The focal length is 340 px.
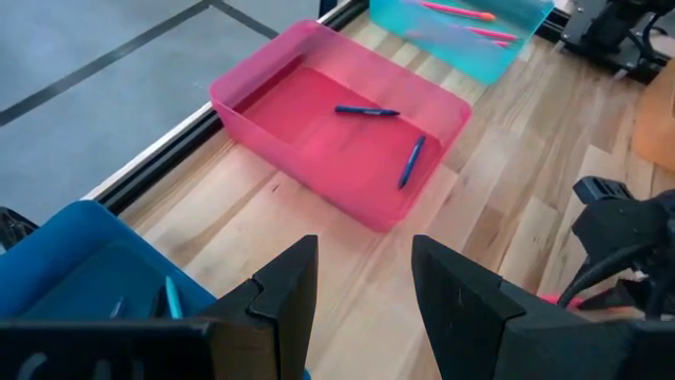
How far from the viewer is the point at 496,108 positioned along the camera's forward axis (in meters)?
0.507

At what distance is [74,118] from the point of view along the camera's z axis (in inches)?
59.50

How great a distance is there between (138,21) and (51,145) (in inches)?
35.15

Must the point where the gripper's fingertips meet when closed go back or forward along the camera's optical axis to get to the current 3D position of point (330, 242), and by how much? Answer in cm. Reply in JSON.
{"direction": "forward", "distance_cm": 26.2}

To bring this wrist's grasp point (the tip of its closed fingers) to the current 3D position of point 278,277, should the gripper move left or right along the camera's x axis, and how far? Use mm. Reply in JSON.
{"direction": "left", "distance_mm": 23}

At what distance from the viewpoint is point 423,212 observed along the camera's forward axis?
403 millimetres

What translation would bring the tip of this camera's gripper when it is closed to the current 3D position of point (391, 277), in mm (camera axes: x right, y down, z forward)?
(45, 69, 249)

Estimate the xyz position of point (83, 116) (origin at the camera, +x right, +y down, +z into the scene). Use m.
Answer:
(-1.154, -0.345, 1.524)

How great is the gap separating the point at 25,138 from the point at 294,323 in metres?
1.911

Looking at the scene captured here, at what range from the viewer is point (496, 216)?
410 mm

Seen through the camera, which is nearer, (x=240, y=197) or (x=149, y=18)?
(x=240, y=197)

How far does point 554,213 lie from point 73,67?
2117 mm

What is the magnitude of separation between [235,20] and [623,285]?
2176mm

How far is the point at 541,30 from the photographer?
2.010 feet

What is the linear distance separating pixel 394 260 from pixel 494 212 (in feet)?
0.472

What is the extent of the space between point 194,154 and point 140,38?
185.3cm

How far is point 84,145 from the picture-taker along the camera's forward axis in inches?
56.95

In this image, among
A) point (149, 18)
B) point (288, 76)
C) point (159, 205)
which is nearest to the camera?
point (159, 205)

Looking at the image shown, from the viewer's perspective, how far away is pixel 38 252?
11.16 inches

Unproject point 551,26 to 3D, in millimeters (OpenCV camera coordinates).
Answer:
(383, -301, 612)

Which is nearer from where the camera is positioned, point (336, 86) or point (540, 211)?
point (540, 211)

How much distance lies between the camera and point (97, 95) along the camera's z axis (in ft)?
5.225

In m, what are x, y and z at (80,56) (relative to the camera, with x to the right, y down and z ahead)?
(-1.309, -0.691, 1.708)

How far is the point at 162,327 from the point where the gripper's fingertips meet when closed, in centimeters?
8.0

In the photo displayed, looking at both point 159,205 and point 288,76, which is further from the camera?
point 288,76

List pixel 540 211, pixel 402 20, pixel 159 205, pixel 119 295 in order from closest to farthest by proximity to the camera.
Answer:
pixel 119 295
pixel 159 205
pixel 540 211
pixel 402 20

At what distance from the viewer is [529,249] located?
39.2 cm
